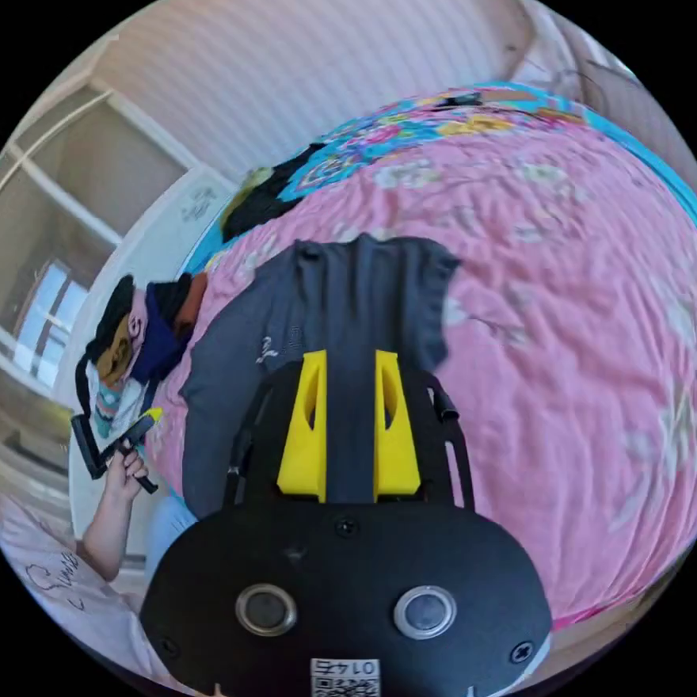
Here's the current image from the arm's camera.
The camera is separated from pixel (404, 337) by 0.23 m.
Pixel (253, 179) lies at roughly 1.04 m from the camera.
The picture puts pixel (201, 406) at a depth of 0.37 m.
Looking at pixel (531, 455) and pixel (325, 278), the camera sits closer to pixel (531, 455).
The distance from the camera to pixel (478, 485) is 0.15 m.
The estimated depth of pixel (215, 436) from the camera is 0.33 m.
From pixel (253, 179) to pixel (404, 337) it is 1.43 m.
